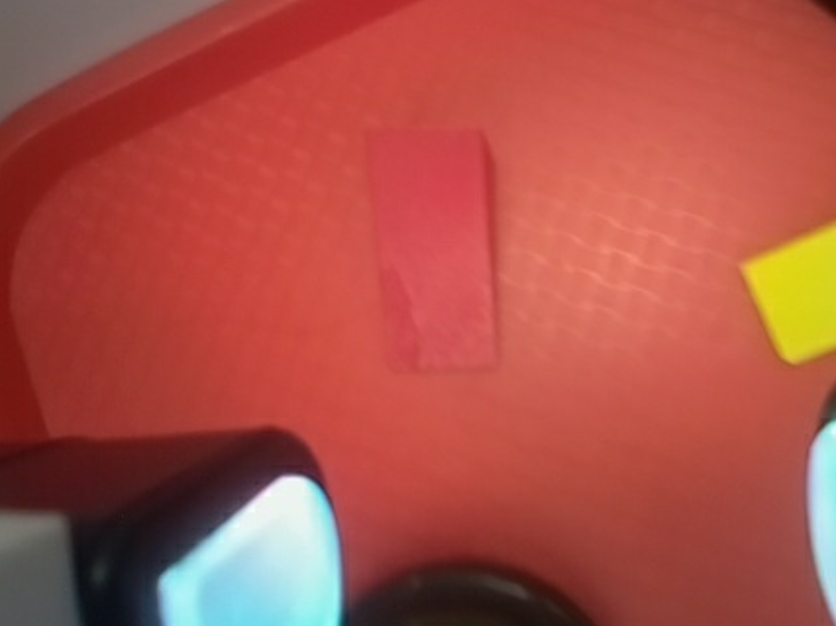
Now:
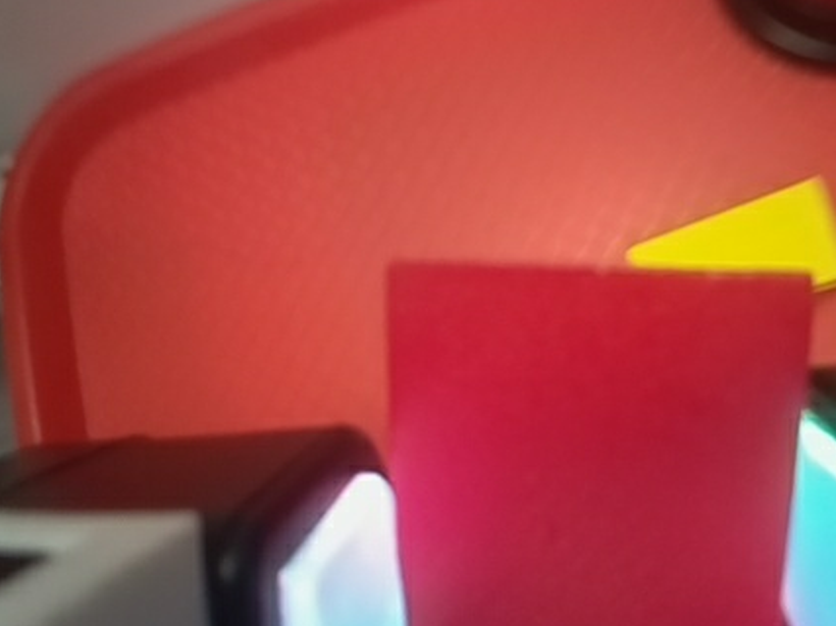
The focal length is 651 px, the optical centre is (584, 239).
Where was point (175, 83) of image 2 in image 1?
[140, 112]
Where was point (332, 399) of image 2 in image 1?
[412, 482]
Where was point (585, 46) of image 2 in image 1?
[649, 30]
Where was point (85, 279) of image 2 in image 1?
[60, 372]
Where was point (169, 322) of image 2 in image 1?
[183, 414]
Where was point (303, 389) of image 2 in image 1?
[373, 475]
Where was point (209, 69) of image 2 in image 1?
[182, 91]
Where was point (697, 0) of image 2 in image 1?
out of view
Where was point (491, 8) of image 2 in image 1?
out of view
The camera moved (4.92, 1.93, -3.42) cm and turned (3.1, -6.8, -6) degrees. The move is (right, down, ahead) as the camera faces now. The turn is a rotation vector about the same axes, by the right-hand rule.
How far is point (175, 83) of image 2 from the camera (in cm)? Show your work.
In image 1: (140, 112)
Lens distortion: too large to triangulate
Estimated depth ≈ 24.0 cm
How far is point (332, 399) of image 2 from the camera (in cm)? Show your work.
In image 1: (412, 482)
Lens distortion: small
With the camera's turn undone = (412, 482) rotated by (-3.1, 6.8, 6) degrees = (464, 501)
Disparity in x = 464 - 332 = 132 px
Pixels from centre = 464 - 584 = -120 px
Depth = (focal length × move right - pixels from centre × move ahead) / disparity = (651 × 4.92 - (-120) × (-3.42)) / 132 = (3202.92 - 410.4) / 132 = 2792.52 / 132 = 21.2 cm
